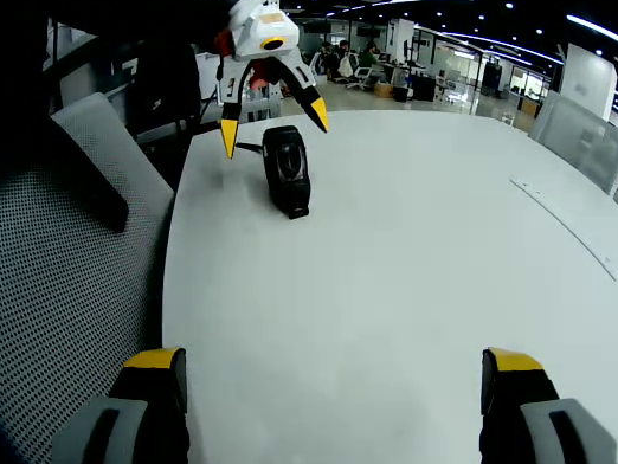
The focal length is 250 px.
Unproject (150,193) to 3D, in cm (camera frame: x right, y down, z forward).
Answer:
(-22.1, -5.4, 29.8)

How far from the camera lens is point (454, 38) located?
12.663ft

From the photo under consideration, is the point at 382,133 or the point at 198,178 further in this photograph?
the point at 382,133

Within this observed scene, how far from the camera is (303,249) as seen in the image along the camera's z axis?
254 millimetres

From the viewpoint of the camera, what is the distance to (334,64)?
14.516 feet

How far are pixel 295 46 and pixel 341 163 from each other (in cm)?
20.3

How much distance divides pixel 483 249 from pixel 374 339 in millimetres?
178

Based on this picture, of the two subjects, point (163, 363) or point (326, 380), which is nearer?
point (163, 363)

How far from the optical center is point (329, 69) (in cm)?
451.1

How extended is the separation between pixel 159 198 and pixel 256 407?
302 mm

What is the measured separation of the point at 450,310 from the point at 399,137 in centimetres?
42.3

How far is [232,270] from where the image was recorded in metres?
0.235

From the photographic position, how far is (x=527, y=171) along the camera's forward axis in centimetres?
41.9

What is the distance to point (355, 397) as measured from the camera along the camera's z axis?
0.143 m

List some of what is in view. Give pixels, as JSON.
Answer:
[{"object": "mesh chair", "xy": [46, 265]}]

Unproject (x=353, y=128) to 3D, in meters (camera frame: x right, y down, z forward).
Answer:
(0.100, -0.240, 0.539)

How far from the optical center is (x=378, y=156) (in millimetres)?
418

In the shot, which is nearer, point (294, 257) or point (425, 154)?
point (294, 257)
